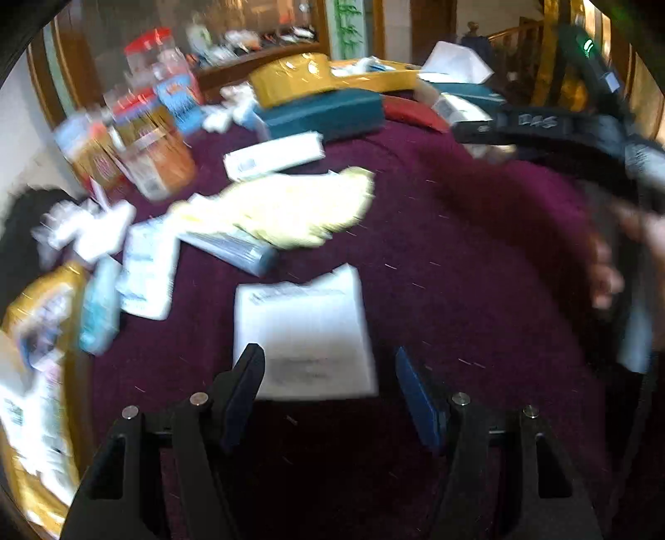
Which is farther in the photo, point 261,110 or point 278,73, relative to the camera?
point 261,110

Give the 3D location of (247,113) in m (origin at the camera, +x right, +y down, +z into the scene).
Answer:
(-0.121, -0.243, 0.300)

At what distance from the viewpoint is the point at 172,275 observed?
0.176 m

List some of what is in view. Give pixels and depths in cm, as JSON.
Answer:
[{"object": "blurry white packet", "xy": [304, 337], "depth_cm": 14.2}]

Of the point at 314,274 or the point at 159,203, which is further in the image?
the point at 159,203

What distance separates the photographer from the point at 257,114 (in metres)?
0.239

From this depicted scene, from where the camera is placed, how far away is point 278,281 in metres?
0.167

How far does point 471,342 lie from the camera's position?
134 mm

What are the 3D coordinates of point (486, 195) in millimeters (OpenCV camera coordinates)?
(153, -83, 208)

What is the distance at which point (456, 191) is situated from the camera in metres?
0.211

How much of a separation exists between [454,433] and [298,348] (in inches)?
3.77

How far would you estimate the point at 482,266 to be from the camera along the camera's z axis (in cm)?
16.3

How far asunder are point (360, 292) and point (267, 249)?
65 mm

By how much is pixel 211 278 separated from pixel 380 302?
119 mm

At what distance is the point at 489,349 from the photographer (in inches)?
5.10

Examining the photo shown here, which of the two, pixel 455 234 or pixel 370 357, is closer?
pixel 370 357

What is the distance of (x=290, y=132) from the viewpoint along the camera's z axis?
0.765ft

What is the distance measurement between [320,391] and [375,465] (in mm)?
50
